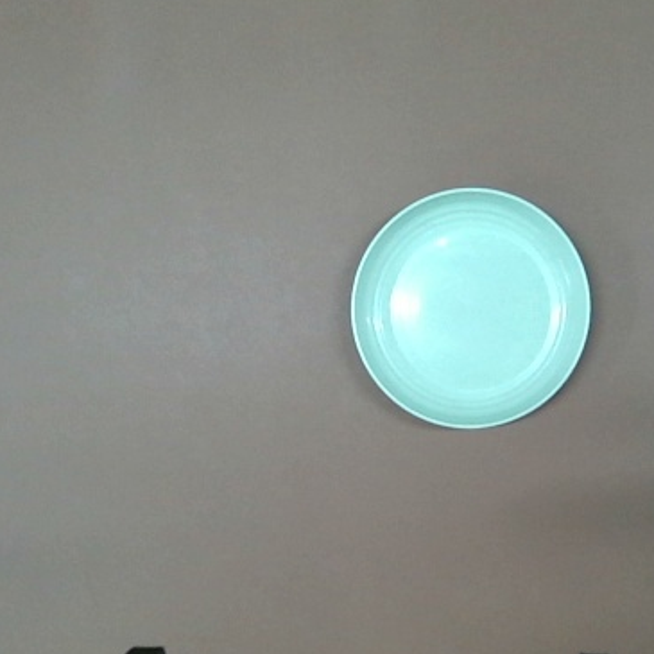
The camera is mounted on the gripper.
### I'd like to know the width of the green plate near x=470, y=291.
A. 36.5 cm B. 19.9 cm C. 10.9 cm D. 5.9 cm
B.

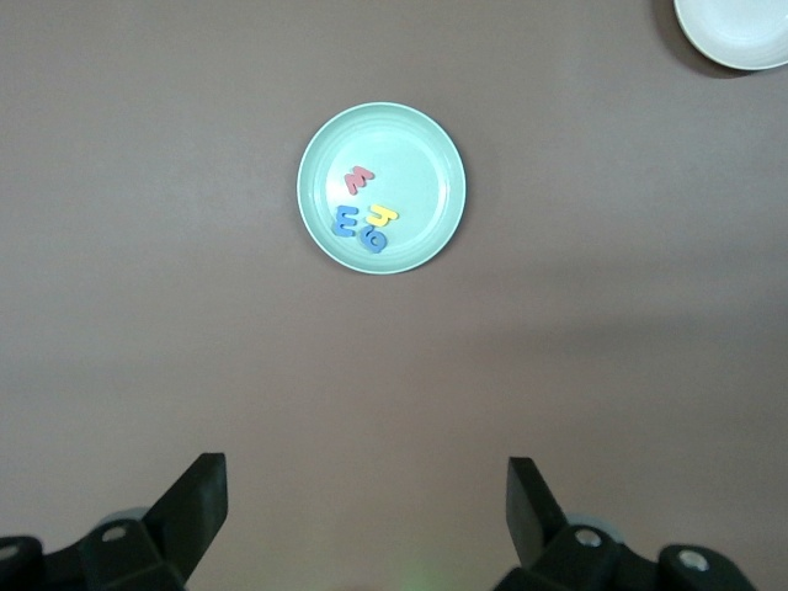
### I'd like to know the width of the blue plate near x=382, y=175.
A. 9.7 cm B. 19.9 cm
B.

